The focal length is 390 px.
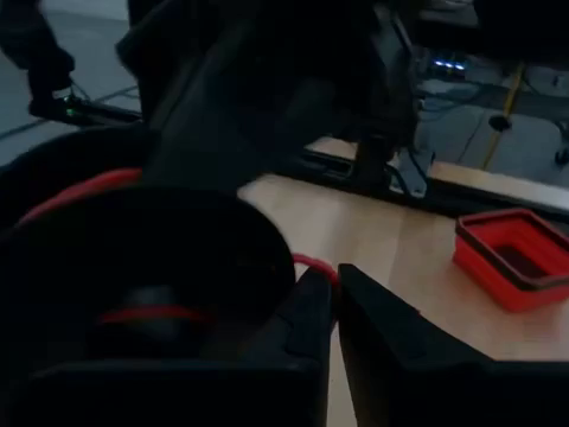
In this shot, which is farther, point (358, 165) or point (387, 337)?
point (358, 165)

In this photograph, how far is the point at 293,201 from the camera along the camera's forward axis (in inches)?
21.60

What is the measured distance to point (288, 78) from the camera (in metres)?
0.109

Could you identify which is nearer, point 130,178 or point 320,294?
point 320,294

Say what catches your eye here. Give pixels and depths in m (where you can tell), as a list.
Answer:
- red wire (312, 263)
- red square collapsible box (525, 256): 0.456 m

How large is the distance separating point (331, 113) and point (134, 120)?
2.183 feet

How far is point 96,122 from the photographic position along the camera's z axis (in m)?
0.693

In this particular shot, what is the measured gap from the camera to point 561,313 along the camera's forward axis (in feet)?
1.309

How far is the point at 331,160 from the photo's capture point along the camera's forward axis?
61.9 centimetres

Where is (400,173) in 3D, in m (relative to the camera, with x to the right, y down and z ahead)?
(0.174, -0.060, 0.575)

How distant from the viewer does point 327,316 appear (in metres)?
0.073

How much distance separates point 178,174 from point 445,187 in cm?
54.1

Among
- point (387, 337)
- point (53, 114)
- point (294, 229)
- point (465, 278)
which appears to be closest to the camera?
point (387, 337)

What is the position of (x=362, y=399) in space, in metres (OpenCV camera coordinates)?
(0.016, 0.038, 0.077)

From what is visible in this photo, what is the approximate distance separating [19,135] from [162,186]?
8.955 ft

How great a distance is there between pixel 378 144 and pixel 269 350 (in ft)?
1.665

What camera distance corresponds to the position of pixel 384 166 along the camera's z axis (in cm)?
55.3

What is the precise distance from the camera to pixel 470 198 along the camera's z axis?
56.3cm
